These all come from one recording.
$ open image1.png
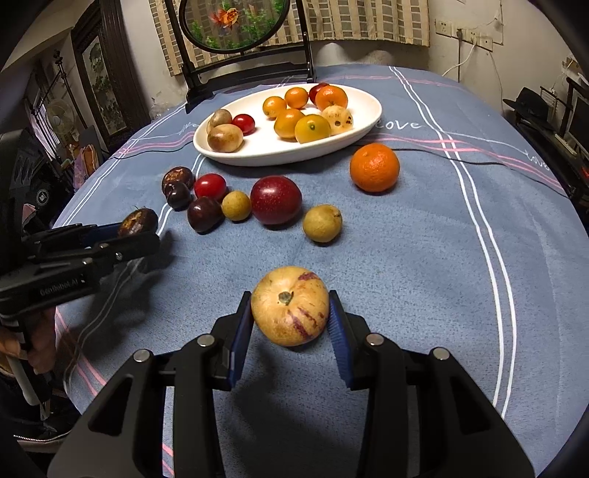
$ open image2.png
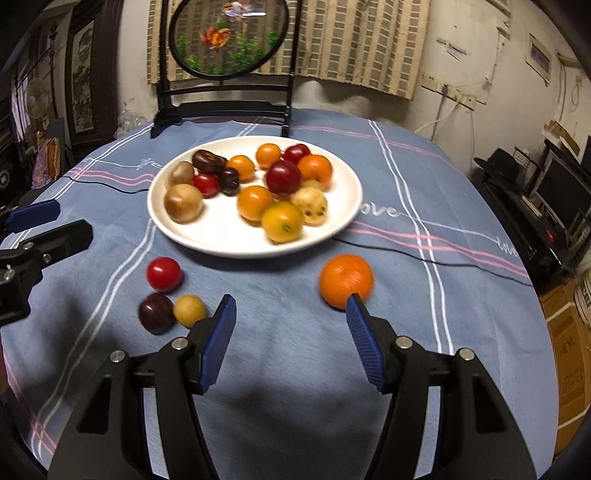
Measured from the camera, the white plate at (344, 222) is 206 millimetres away.
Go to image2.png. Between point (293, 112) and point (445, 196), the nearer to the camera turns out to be point (445, 196).
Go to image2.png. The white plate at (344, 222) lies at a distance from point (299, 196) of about 52 millimetres.
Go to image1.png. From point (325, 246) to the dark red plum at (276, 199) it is 47 millimetres.
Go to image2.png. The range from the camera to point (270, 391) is 126 millimetres.
